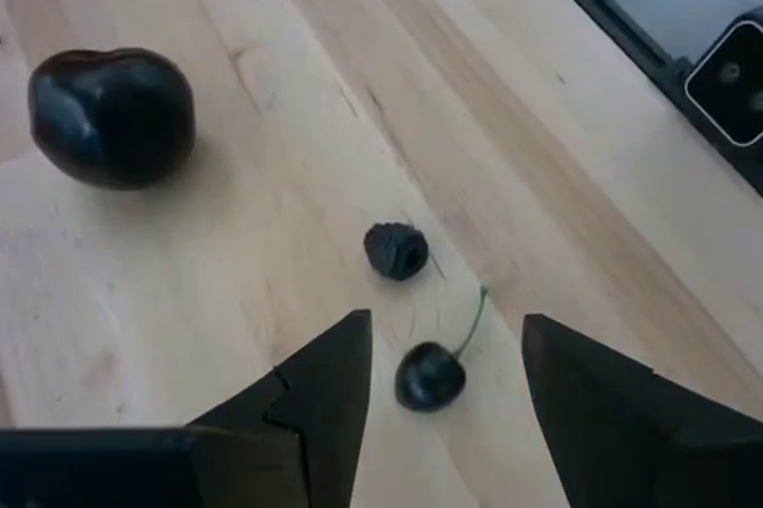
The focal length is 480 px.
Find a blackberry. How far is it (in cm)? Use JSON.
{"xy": [394, 251], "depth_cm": 18.2}
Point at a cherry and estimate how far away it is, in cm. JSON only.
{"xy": [431, 376], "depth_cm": 16.3}
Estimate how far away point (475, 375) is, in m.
0.183
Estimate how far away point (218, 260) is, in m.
0.197
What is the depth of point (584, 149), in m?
0.227
